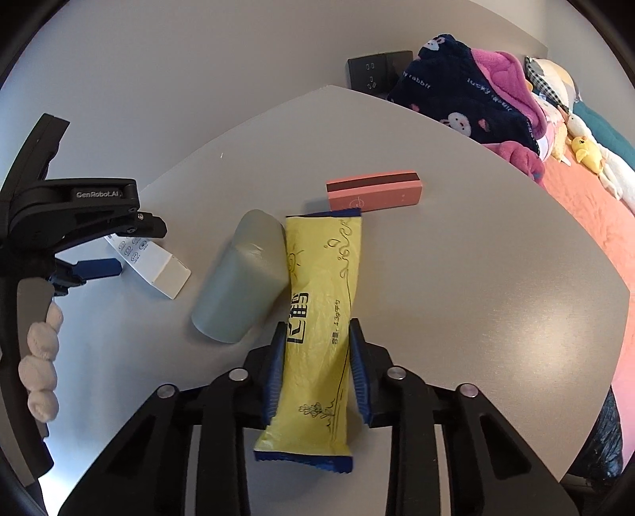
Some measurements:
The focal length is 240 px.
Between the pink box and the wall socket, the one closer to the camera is the pink box.
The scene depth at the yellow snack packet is 5 inches.
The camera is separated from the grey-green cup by 4 inches.
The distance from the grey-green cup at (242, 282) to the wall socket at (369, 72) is 17 inches.
